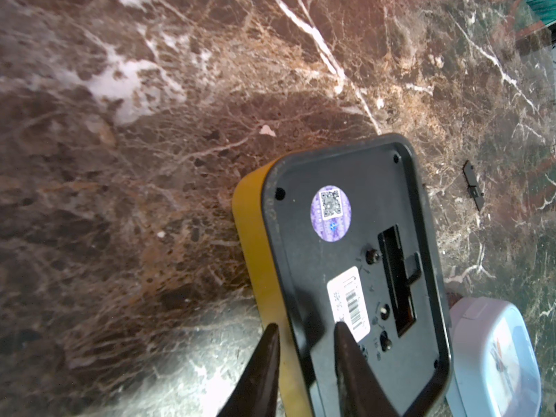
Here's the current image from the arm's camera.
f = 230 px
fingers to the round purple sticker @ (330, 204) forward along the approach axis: 3.1 cm
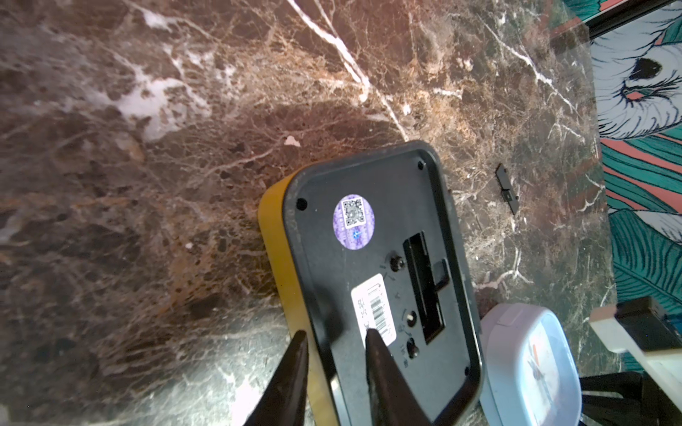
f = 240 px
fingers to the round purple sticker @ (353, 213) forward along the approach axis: 3.4 cm
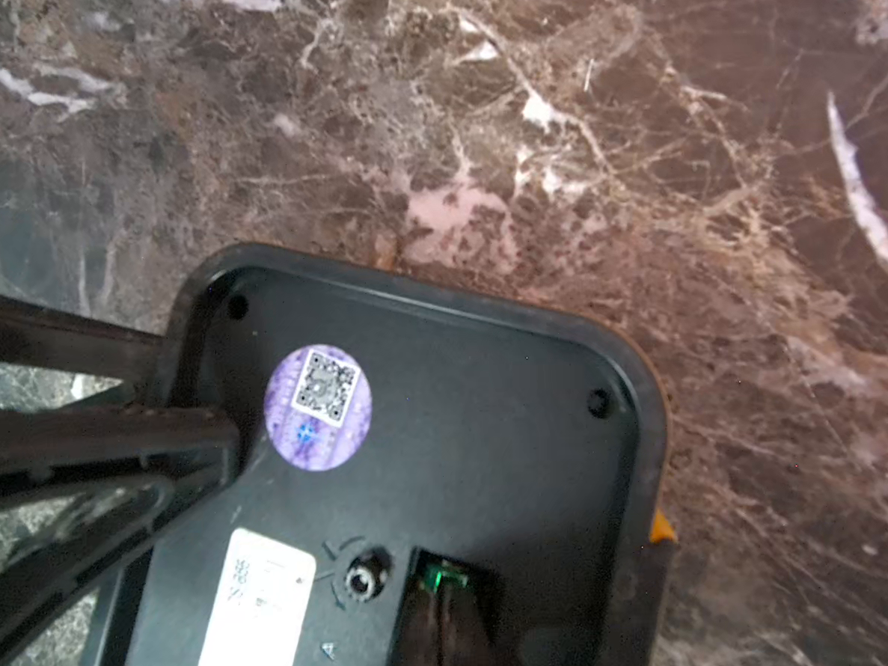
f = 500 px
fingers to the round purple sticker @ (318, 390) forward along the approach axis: 2.1 cm
